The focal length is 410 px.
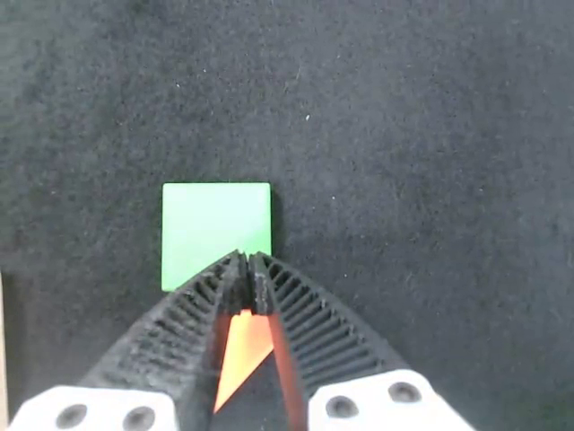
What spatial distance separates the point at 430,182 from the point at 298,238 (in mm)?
54

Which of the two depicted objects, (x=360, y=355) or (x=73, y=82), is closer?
(x=360, y=355)

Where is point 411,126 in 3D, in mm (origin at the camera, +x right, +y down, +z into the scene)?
(49, -31, 154)

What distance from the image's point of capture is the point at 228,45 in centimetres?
15.3

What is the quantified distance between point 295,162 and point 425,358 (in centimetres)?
8.3

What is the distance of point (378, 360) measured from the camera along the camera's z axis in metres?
0.084

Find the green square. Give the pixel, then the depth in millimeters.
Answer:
(216, 229), 136 millimeters

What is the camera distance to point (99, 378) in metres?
0.079

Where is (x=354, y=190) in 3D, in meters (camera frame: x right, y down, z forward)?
(0.027, -0.007, 0.149)

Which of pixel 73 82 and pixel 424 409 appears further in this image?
pixel 73 82

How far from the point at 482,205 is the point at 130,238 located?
12.8 cm

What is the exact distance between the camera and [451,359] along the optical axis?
14.4 centimetres

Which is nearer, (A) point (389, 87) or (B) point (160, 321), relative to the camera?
(B) point (160, 321)

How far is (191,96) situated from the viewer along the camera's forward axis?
15.0 cm

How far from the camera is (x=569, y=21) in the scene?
16.4cm

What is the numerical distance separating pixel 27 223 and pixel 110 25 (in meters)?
0.077

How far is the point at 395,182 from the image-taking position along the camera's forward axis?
0.151 metres

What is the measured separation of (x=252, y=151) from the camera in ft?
0.487
